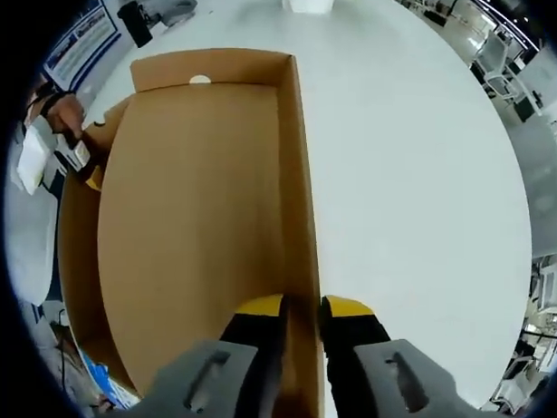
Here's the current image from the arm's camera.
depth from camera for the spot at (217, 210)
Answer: 13.8 cm
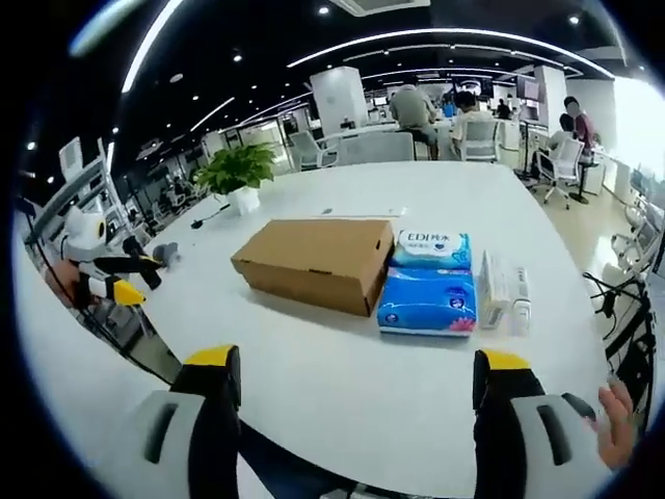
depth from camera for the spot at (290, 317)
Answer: 37.9 cm
